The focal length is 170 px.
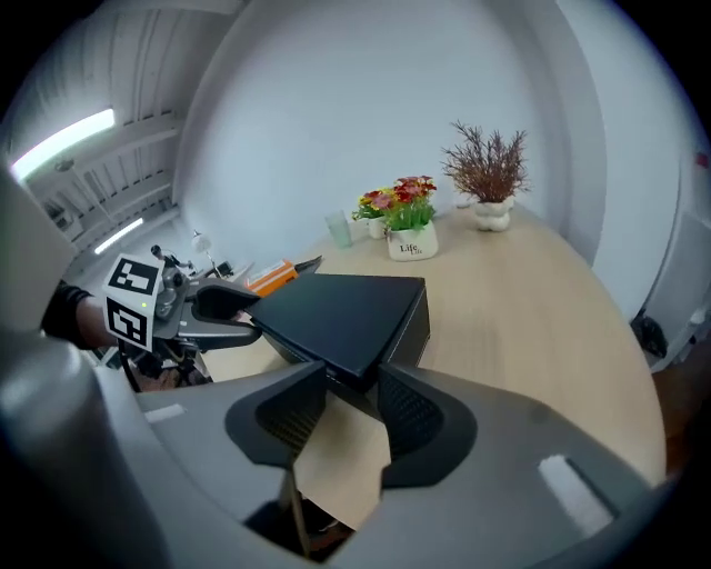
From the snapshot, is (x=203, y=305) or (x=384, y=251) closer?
(x=203, y=305)

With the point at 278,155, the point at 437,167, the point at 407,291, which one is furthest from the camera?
the point at 278,155

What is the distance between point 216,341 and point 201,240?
1.100m

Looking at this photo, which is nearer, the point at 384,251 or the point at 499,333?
the point at 499,333

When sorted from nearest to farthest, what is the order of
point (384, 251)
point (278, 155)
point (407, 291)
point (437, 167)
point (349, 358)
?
point (349, 358)
point (407, 291)
point (384, 251)
point (437, 167)
point (278, 155)

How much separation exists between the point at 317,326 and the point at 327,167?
3.319ft

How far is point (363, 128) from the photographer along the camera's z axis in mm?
652

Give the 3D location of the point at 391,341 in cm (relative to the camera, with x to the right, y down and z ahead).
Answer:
(2.6, 4.4, 11.7)

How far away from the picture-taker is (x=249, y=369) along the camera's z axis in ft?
0.830

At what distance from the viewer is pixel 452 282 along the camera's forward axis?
0.279 m

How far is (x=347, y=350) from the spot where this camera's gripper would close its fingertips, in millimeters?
10

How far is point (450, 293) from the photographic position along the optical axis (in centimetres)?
25.9

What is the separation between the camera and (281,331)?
0.150 metres

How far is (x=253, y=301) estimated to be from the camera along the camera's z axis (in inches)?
8.85

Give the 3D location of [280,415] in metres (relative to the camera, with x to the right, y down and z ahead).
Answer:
(-0.035, 0.062, 0.062)

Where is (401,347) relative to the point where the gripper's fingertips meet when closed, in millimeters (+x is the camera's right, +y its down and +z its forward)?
(43, -1, 17)

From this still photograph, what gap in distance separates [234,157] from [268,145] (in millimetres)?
504

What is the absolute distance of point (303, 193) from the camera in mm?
1031

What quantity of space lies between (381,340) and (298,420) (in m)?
0.074

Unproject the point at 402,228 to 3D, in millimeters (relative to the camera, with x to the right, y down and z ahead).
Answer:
(107, -119, 363)

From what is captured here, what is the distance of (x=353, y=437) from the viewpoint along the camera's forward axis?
13.5 cm

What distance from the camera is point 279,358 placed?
0.258 metres

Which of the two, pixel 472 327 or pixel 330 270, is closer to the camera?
pixel 472 327

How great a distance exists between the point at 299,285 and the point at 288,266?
0.942ft

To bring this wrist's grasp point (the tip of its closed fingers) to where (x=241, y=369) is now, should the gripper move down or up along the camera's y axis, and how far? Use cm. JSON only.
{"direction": "down", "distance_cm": 11.3}

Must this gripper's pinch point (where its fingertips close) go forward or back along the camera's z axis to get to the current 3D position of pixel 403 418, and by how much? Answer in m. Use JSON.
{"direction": "back", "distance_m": 0.034}

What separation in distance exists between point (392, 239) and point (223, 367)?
18.49 inches
